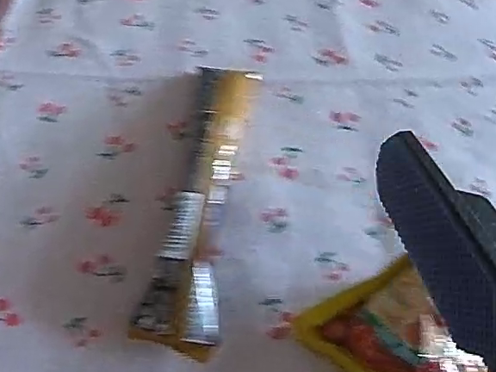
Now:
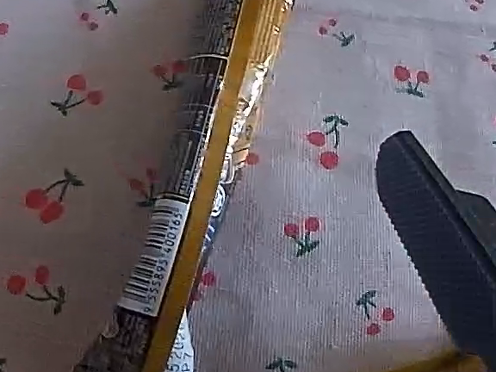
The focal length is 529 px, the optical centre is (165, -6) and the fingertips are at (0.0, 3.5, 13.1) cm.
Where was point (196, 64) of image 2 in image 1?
[196, 119]
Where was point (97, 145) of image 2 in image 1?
[134, 177]
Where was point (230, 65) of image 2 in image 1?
[218, 117]
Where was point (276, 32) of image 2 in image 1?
[249, 97]
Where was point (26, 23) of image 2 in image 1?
[76, 105]
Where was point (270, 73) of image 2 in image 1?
[246, 124]
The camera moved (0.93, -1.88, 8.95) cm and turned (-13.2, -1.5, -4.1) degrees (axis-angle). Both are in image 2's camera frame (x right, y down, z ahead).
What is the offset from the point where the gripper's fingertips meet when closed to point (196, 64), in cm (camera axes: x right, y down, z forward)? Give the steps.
In image 1: (196, 119)
Lens distortion: small
Corrected for the turn = (196, 119) rotated by (13.2, 1.5, 4.1) degrees = (204, -3)
Disparity in y = -3 - 64 = -67 px
Pixels from centre = -3 - (-6) = 3 px
Depth = (focal length * move down - pixels from centre * move ahead) / disparity = (529 * (-1.88) - 3 * 8.95) / (-67) = (-994.52 - 26.85) / (-67) = -1021.37 / (-67) = 15.2 cm
Right of the camera = (x - centre x) * depth / focal length = (196 - 165) * 15.2 / 529 = 0.9 cm
Down from the camera = (y - centre y) * depth / focal length = (64 - (-6)) * 15.2 / 529 = 2.0 cm
From the fingertips = (right, down, depth) - fingertips = (0.9, 2.0, 15.2) - (0.0, 3.5, 13.1) = (0.9, -1.5, 2.1) cm
Between the fingers? no
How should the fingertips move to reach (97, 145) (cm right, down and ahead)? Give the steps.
In image 1: (134, 177)
Lens distortion: small
Corrected for the turn = (134, 177) rotated by (13.2, 1.5, 4.1) degrees = (141, 46)
Disparity in y = 46 - 145 = -99 px
Pixels from centre = 46 - (-6) = 52 px
Depth = (focal length * move down - pixels from centre * move ahead) / disparity = (529 * (-1.88) - 52 * 8.95) / (-99) = (-994.52 - 465.4) / (-99) = -1459.92 / (-99) = 14.7 cm
Right of the camera ~ -2.0 cm
Down from the camera ~ 4.3 cm
From the fingertips = (right, down, depth) - fingertips = (-2.0, 4.3, 14.7) - (0.0, 3.5, 13.1) = (-2.0, 0.8, 1.6) cm
Between the fingers? maybe
